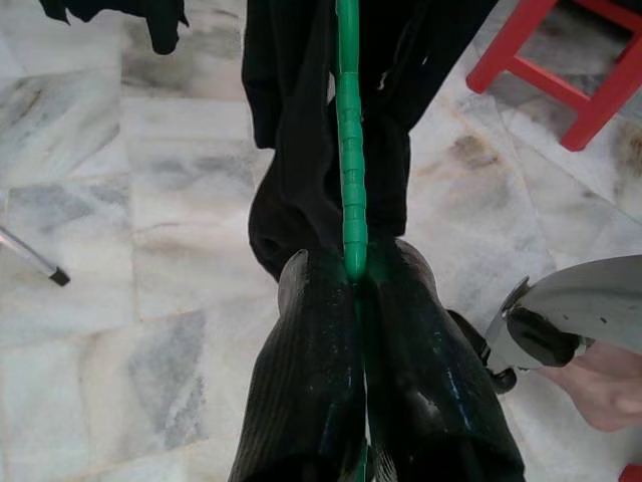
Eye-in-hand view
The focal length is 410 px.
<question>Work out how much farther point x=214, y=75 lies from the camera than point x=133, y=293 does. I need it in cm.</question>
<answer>19.0 cm</answer>
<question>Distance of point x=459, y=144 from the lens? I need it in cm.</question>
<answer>100.4 cm</answer>
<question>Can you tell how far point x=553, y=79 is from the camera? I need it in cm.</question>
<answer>93.8 cm</answer>
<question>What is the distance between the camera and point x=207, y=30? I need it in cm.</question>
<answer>106.8 cm</answer>
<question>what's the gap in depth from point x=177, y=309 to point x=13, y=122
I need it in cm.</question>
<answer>12.7 cm</answer>
